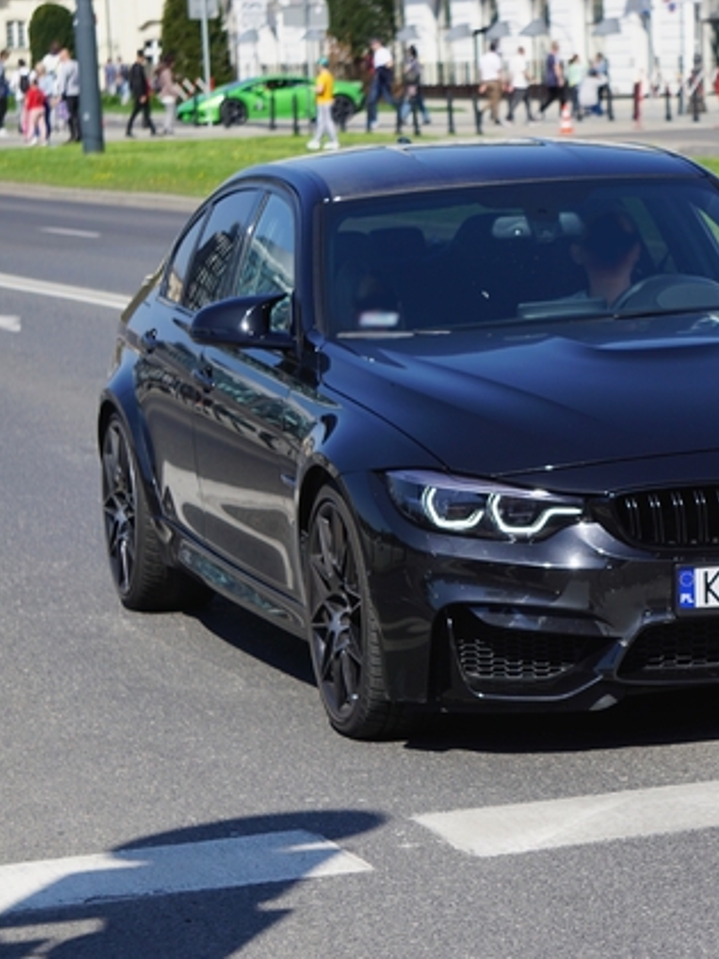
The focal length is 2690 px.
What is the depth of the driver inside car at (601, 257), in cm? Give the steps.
Opposite edges: (608, 209), (608, 306)
Physical size ≈ 27.7 cm
Apparent size = 306 - 209 = 97 px
Distance from the camera = focal length * physical size / apparent size = 2690 * 27.7 / 97 = 768.2 cm
